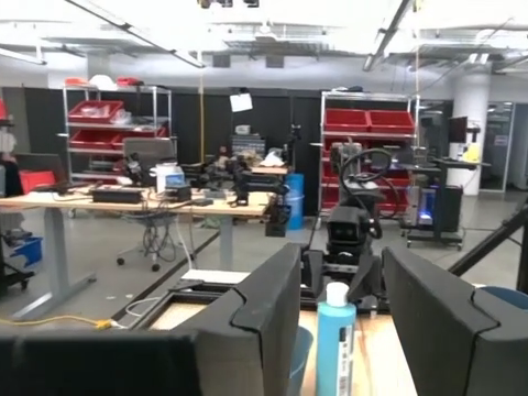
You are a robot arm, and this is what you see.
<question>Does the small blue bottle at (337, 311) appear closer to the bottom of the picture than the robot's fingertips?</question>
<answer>Yes.</answer>
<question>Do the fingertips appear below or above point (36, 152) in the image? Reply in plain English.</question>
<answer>In the image, the fingertips are below point (36, 152).</answer>
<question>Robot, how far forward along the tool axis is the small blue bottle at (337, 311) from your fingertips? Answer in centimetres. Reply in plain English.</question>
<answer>The fingertips would draw even with the small blue bottle at (337, 311) after a forward move of 27.6 centimeters.</answer>
